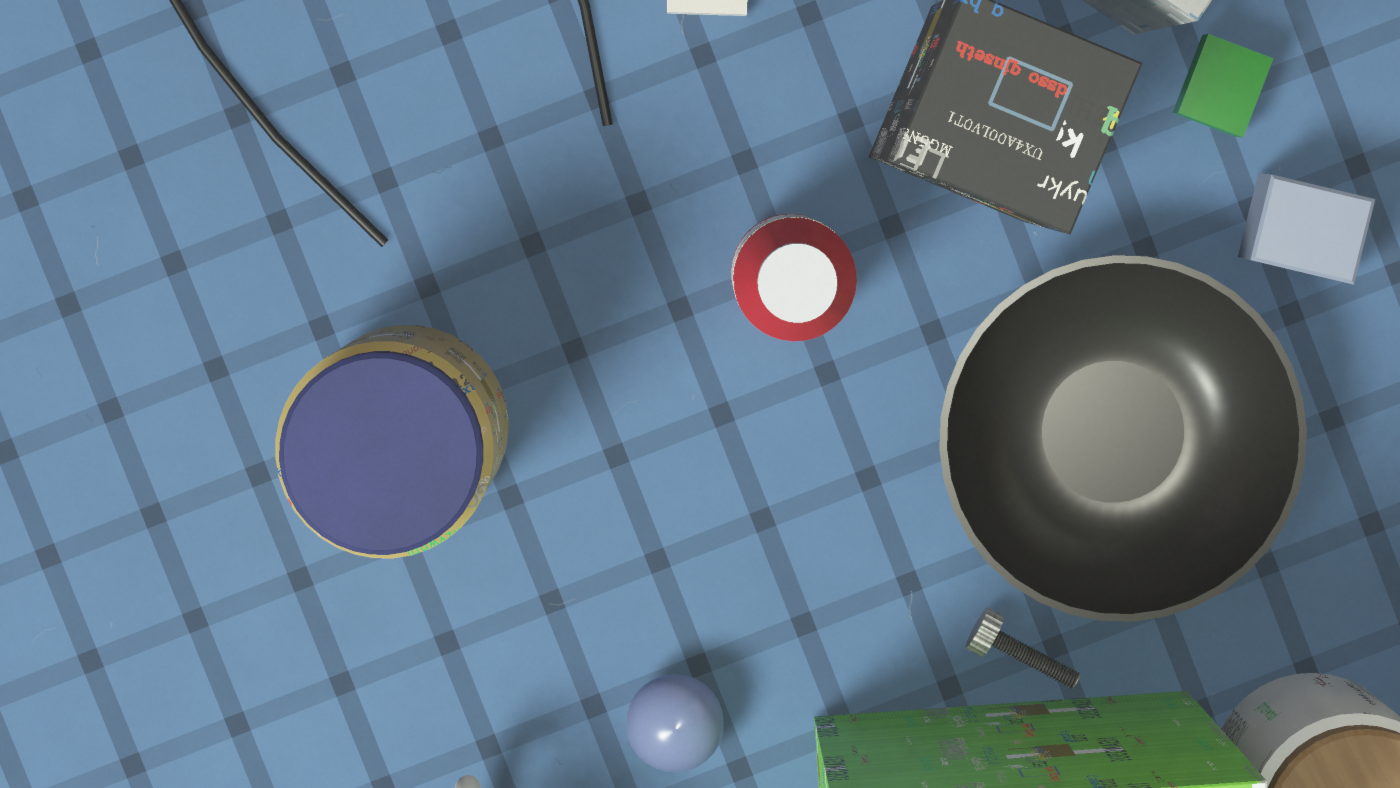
- sensor-to-bowl at pixel (1123, 438) distance: 1.61 metres
- sensor-to-block at pixel (1222, 85) distance: 1.58 metres
- sensor-to-bottle at pixel (793, 277) distance: 1.49 metres
- sensor-to-bolt at pixel (1015, 648) distance: 1.60 metres
- sensor-to-spot at (652, 497) distance: 1.61 metres
- sensor-to-spot at (132, 690) distance: 1.62 metres
- the spot at (982, 388) camera range: 1.59 metres
